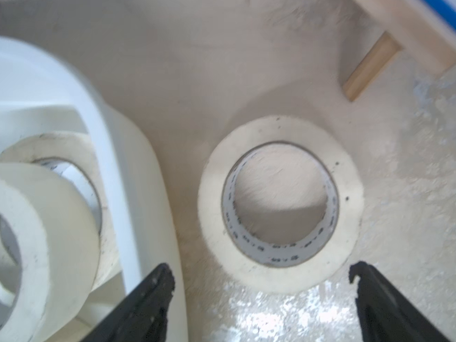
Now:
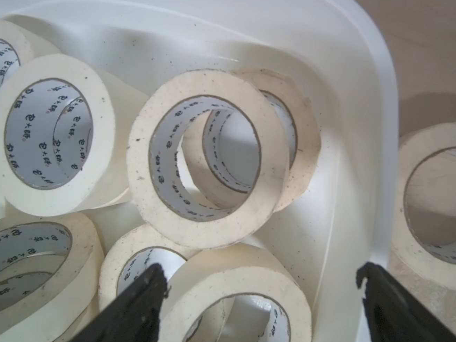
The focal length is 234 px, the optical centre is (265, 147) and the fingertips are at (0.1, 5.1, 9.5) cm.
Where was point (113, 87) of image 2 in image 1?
out of view
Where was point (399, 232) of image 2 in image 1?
[228, 256]
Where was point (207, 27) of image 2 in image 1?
out of view
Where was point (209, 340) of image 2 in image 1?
out of view
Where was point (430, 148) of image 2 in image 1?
[233, 158]
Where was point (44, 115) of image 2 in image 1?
out of view
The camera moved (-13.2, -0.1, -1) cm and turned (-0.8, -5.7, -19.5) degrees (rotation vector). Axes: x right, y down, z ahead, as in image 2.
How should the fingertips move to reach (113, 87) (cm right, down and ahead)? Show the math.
In image 1: out of view, so can't triangulate
Estimated depth ≈ 18.7 cm
Right of the camera ≈ -12.1 cm
Down from the camera ≈ -4.5 cm
Offset = (right, down, depth) - fingertips = (-12.1, -4.5, 18.7) - (0.1, 5.1, 9.5) = (-12.2, -9.6, 9.2) cm
Would the fingertips close on that exact spot? no
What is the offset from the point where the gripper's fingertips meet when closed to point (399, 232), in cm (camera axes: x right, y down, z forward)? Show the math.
In image 1: (228, 256)
Lens distortion: small
Without the rotation = (228, 256) rotated by (0.8, 5.7, 19.5) degrees = (219, 236)
Shift in x = 219 - 399 = -180 px
Pixels from centre = 219 - 265 = -46 px
Depth = (focal length × move right - pixels from centre × move ahead) / shift = (234 × (-13.2) - (-46) × (-1)) / (-180) = (-3088.8 - 46) / (-180) = -3134.8 / (-180) = 17.4 cm
Right of the camera ≈ 10.0 cm
Down from the camera ≈ 5.9 cm
Offset = (right, down, depth) - fingertips = (10.0, 5.9, 17.4) - (0.1, 5.1, 9.5) = (9.9, 0.8, 7.9) cm
Would the fingertips close on that exact spot? no
